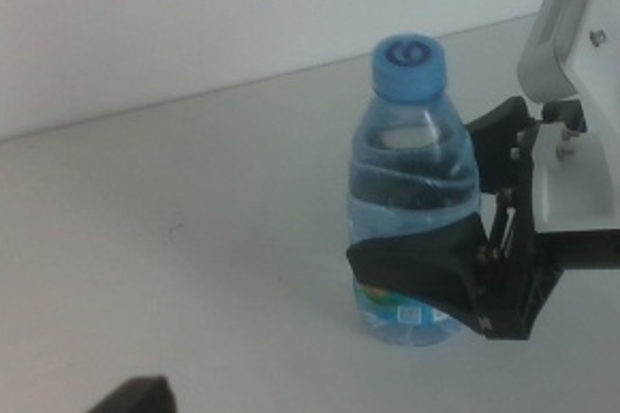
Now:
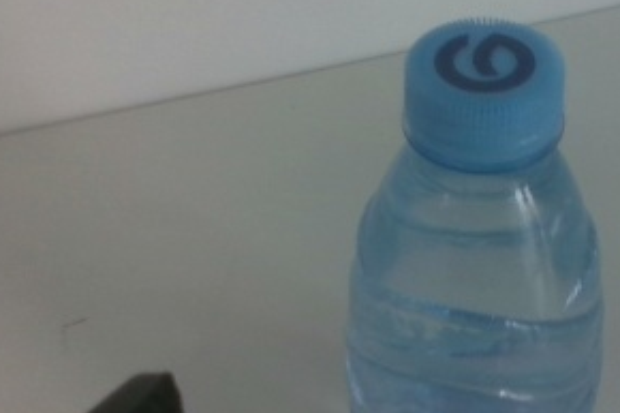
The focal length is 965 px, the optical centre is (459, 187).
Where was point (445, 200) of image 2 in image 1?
[392, 120]
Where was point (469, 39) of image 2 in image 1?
[401, 43]
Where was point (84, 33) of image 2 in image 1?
[160, 37]
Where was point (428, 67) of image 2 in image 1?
[382, 56]
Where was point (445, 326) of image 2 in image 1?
[397, 186]
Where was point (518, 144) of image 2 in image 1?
[424, 90]
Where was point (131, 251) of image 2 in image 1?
[205, 177]
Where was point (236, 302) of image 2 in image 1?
[275, 204]
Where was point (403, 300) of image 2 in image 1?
[374, 174]
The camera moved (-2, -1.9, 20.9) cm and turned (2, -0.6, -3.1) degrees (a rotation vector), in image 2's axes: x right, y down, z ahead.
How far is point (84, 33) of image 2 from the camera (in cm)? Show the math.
Same point in image 1: (160, 37)
Lens distortion: small
With the camera's turn undone = (160, 37) rotated by (-2, 0.6, 3.1) degrees = (180, 56)
Shift in x = 180 - 84 = 96 px
Pixels from centre = 180 - 459 = -279 px
Depth = (focal length · move right - pixels from centre · move ahead) / shift = (965 · (-2) - (-279) · 20.9) / 96 = (-1930 - (-5831.1)) / 96 = 3901.1 / 96 = 40.6 cm
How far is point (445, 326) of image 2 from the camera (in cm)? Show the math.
Same point in image 1: (397, 186)
Lens distortion: small
With the camera's turn undone = (397, 186) rotated by (-2, 0.6, 3.1) degrees = (406, 217)
Shift in y = 217 - 326 = -109 px
Pixels from centre = 217 - 187 = 30 px
Depth = (focal length · move down - pixels from centre · move ahead) / shift = (965 · (-1.9) - 30 · 20.9) / (-109) = (-1833.5 - 627) / (-109) = -2460.5 / (-109) = 22.6 cm
